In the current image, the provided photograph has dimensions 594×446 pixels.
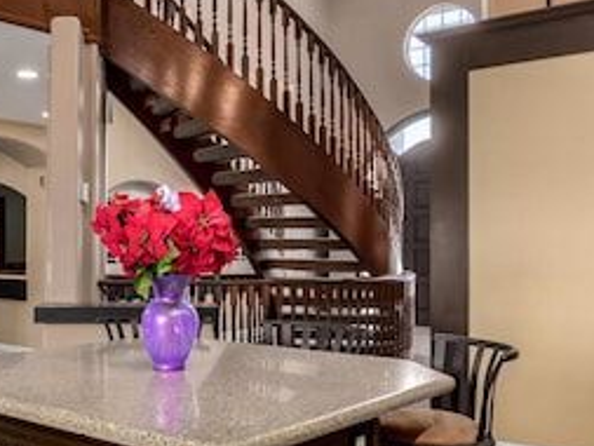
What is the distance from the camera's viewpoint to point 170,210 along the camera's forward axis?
6.61 ft

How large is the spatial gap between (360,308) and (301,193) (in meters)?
1.03

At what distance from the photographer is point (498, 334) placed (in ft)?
16.0

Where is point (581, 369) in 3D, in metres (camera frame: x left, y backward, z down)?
(-1.55, -4.65, 0.83)

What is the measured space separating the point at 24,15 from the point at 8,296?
5.20m

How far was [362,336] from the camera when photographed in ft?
20.2

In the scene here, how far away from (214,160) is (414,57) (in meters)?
4.47

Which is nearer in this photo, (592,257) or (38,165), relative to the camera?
(592,257)

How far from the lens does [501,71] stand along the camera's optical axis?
493 cm

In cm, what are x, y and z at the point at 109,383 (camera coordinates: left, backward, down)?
(48, -188, 41)

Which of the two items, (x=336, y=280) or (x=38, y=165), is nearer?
(x=336, y=280)

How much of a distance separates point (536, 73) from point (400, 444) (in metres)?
3.10

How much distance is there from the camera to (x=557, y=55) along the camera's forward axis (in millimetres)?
4751

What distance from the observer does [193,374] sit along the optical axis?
209cm

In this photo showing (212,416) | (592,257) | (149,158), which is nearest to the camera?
(212,416)

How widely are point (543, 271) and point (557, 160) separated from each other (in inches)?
25.1

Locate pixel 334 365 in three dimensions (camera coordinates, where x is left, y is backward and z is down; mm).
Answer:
(-98, -2277, 416)

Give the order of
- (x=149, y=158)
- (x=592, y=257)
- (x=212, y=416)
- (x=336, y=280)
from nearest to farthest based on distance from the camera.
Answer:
(x=212, y=416)
(x=592, y=257)
(x=336, y=280)
(x=149, y=158)

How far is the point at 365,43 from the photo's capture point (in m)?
10.6

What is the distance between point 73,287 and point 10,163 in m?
5.11

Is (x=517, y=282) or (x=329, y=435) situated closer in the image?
(x=329, y=435)

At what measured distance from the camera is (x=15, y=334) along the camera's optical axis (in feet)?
28.1

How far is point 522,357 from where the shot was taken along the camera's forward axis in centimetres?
478
